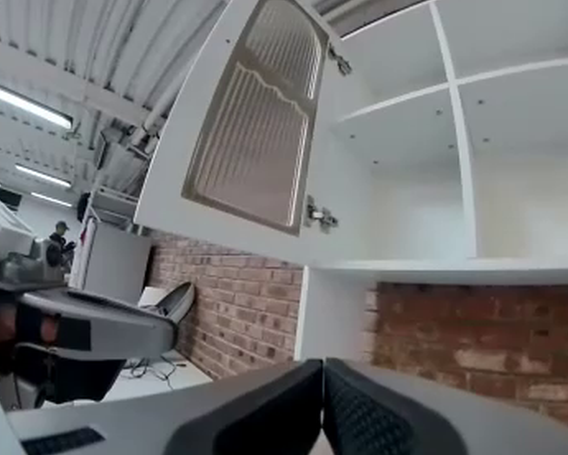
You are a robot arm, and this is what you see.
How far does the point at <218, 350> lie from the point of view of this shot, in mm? Roughly 1147 mm.
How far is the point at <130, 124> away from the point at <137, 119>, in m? Close to 0.099 m.
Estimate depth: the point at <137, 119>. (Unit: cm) Maybe 261.6 cm.
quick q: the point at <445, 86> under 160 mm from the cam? no
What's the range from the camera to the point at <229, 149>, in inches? About 14.6 in from the camera.
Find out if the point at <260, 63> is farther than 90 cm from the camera no
